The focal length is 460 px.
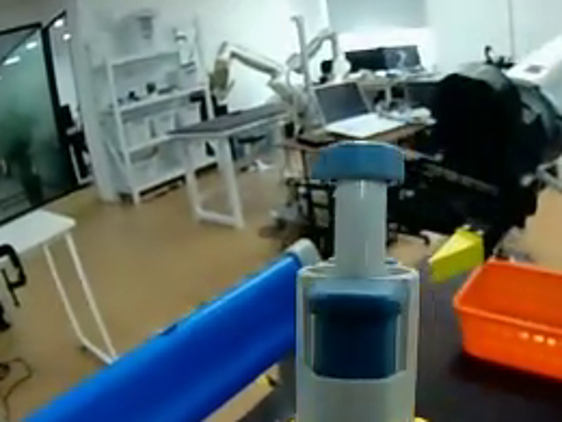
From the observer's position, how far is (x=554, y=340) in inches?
19.04

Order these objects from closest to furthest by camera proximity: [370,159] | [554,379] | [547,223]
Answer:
[370,159], [554,379], [547,223]

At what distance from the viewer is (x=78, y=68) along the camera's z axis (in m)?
4.441

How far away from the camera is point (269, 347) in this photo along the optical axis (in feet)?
1.139

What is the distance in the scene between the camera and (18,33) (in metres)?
4.717

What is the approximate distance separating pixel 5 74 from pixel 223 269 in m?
4.136

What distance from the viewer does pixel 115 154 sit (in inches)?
179.04

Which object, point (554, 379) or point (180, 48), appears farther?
point (180, 48)

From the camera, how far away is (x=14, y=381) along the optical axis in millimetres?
1965

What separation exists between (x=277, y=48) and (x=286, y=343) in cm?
613.9

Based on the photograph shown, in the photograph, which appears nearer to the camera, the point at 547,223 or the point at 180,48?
the point at 547,223

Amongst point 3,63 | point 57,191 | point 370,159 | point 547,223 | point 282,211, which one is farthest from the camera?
point 57,191

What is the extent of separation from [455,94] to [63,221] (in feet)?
5.735

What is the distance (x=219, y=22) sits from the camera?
5300 mm

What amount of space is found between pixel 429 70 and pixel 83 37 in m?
4.081

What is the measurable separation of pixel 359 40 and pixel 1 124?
4.826 m

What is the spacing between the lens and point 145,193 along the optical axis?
4.750 meters

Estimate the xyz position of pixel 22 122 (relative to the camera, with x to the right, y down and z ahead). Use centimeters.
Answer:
(-321.3, -113.9, 496.2)

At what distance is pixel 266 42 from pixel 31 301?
446.8 centimetres

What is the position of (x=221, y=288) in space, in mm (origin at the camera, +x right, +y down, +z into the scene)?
(-340, 433, 2554)

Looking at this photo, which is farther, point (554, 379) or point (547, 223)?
point (547, 223)

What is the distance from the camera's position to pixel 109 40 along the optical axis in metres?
4.361

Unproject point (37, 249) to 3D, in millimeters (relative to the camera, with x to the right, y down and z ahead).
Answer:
(-927, 124, 1562)
